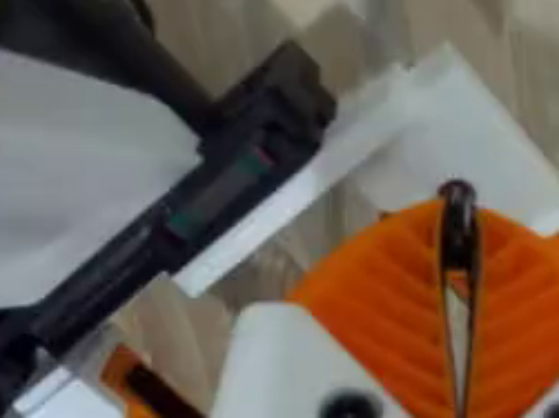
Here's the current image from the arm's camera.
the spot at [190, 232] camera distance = 20 cm.
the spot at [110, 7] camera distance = 21 cm.
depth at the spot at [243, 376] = 15 cm.
